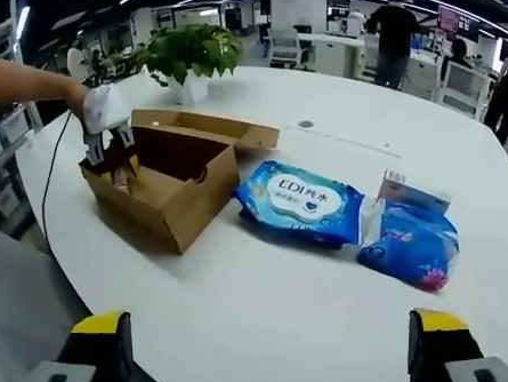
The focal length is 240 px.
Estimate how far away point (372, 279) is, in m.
0.28
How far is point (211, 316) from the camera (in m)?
0.26
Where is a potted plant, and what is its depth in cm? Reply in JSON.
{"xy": [183, 56], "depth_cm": 60.4}
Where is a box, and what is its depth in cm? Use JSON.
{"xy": [175, 159], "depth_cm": 43.8}
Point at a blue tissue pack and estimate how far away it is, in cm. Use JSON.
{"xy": [287, 199], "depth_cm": 33.8}
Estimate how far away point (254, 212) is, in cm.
32.8
